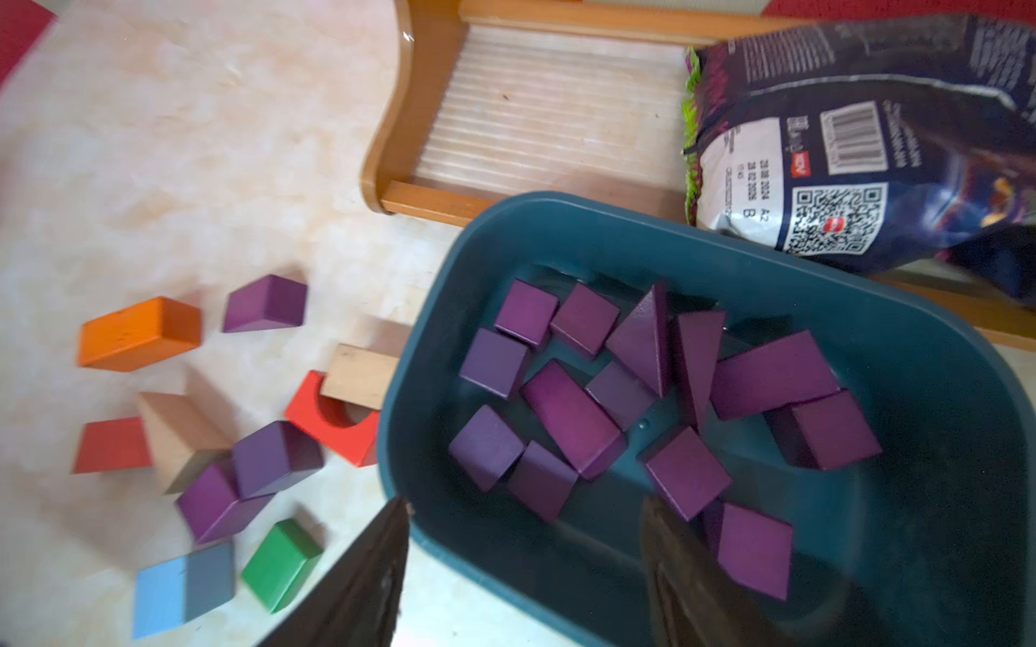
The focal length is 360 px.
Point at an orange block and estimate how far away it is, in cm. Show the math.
Location: (152, 331)
Endpoints: (128, 308), (148, 364)
Apparent span = √((148 − 128)² + (364 − 308)²) = 59 px
Physical span ≈ 3.9 cm
Distance = focal length × physical span ÷ apparent span = 360 × 3.9 ÷ 59 = 23.8 cm
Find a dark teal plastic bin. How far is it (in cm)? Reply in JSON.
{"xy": [912, 564], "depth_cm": 15.4}
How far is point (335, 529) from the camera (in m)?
0.217
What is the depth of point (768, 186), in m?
0.166
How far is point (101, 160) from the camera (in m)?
0.326
